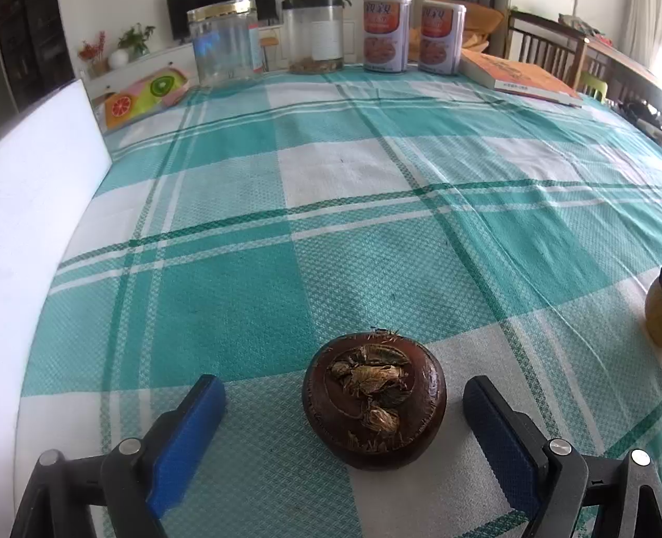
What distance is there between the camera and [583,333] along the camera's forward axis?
0.390 feet

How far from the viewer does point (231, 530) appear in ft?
0.254

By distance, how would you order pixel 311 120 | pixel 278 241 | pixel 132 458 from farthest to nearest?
pixel 311 120
pixel 278 241
pixel 132 458

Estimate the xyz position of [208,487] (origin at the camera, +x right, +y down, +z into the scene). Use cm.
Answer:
(-4.4, 7.5, 8.8)

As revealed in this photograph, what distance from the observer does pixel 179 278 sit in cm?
15.1

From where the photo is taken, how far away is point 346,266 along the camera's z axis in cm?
15.1

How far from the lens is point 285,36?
1.190ft

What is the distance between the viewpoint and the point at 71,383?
0.111m

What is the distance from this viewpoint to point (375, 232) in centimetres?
16.5

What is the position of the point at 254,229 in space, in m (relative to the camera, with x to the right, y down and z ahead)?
(-0.042, -0.022, 0.172)

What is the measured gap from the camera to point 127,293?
146 mm

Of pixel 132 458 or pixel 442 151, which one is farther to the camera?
pixel 442 151

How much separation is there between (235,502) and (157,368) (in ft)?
0.212

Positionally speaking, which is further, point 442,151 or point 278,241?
point 442,151

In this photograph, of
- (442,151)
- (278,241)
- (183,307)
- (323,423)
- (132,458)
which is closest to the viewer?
(132,458)

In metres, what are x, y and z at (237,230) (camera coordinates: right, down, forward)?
(-0.051, -0.021, 0.172)

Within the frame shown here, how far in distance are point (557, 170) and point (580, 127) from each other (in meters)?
0.203

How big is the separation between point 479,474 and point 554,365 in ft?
0.197

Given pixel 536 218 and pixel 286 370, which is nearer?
pixel 286 370

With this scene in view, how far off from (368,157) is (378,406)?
7.02 inches

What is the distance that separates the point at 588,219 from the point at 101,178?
15.87 inches

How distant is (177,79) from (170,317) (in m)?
0.358

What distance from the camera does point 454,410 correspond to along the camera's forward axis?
4.06 inches
